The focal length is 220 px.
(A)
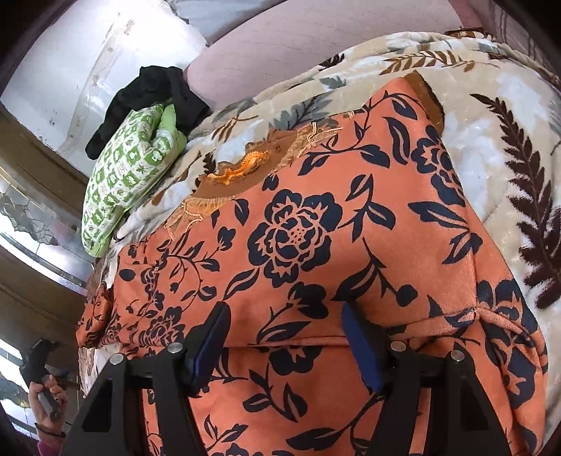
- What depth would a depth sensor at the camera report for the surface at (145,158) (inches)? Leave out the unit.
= 13.9
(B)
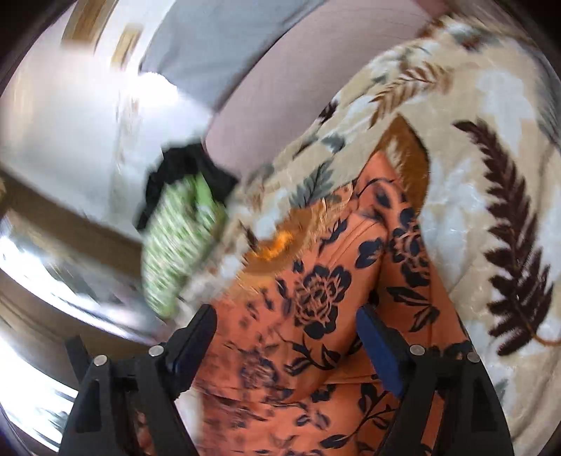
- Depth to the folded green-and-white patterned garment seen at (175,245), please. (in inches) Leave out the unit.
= 20.7
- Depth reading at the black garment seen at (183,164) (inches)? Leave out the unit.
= 21.7
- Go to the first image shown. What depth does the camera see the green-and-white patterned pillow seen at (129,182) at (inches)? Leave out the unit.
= 15.2
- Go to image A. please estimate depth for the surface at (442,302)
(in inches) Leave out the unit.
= 3.0
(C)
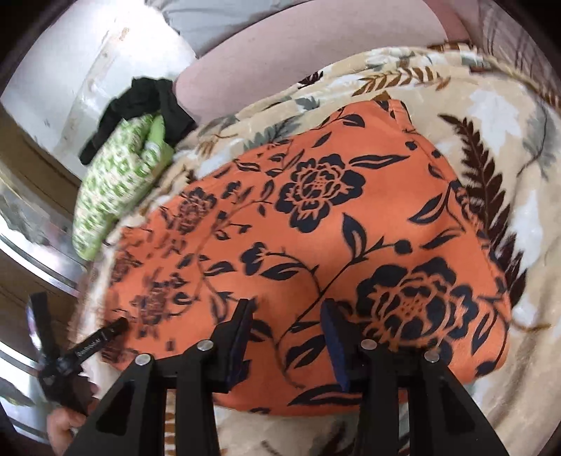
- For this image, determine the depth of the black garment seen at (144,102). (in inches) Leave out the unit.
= 15.3
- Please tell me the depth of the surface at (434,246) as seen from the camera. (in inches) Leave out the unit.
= 4.0
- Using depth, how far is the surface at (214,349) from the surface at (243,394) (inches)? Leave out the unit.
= 2.6
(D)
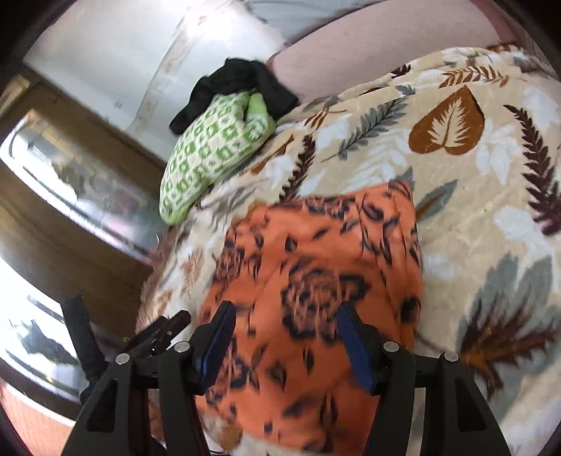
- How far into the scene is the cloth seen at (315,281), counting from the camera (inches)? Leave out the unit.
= 6.9
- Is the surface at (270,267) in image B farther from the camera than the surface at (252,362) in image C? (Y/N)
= Y
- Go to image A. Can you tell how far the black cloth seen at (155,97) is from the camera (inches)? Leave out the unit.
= 15.4
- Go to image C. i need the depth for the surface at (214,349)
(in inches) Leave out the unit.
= 2.9
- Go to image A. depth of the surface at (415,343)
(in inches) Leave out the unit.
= 3.2
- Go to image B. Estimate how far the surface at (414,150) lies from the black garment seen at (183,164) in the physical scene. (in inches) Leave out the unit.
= 23.1
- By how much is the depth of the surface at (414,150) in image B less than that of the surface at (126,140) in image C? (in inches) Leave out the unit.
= 7.0
